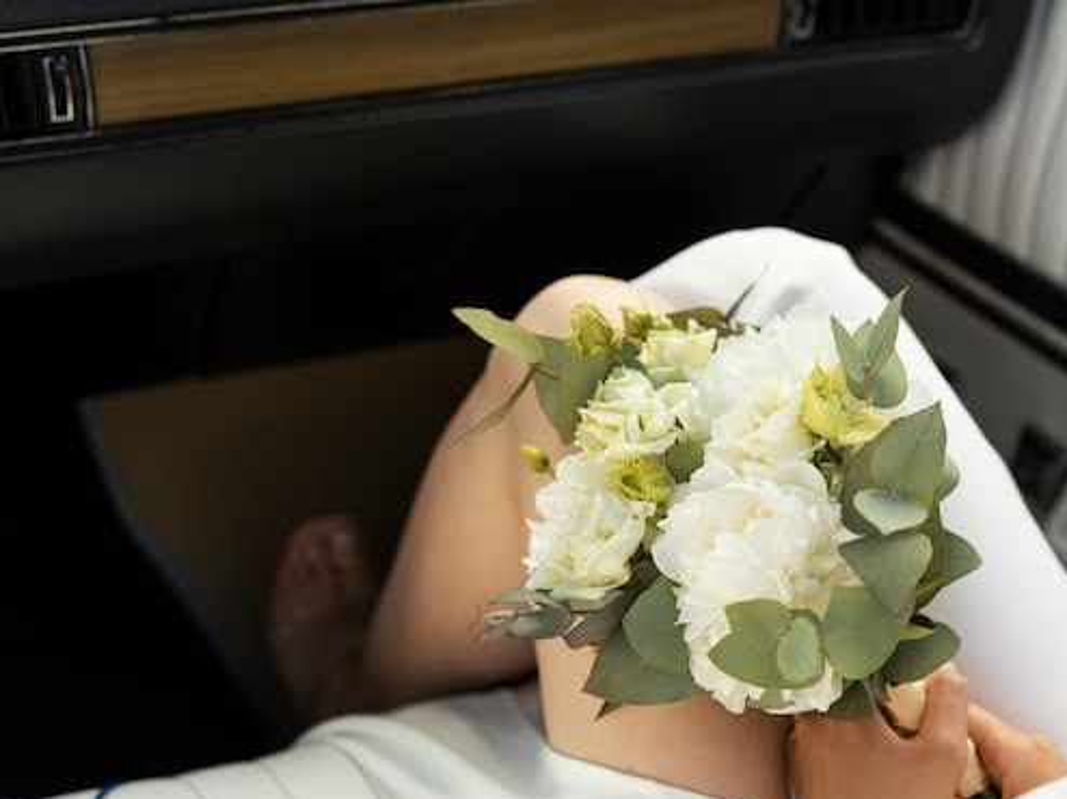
Q: Determine whether the white peony near (750, 562) is positioned at a distance of less than 0.71m from the camera. (Y/N)
A: N.
Q: Compared with the bridal bouquet near (733, 508), is the spot at (1009, 22) farther from the camera? (Y/N)
A: Y.
Q: The spot at (558, 184) is further than the spot at (916, 769) by how much in metres?
A: 0.44
Q: Say how far the white peony near (750, 562) is from the spot at (452, 642). Measure in metres.
A: 0.42
Q: Range to the spot at (452, 642) in metres?
A: 1.73
Q: So how far is the bridal bouquet near (733, 508) from the spot at (1009, 22) in metres?
A: 0.76
